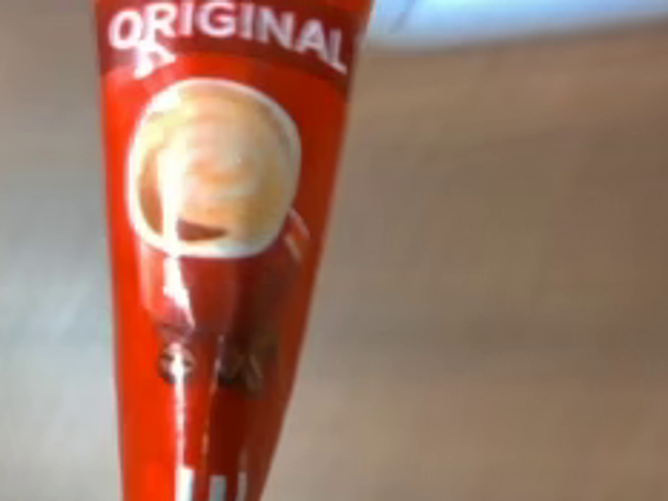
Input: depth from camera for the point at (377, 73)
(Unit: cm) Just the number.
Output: 21.8
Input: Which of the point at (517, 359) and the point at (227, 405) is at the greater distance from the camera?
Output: point at (517, 359)
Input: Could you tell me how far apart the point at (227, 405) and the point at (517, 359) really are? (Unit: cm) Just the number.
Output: 13.6
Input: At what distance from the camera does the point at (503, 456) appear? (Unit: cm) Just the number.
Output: 19.4
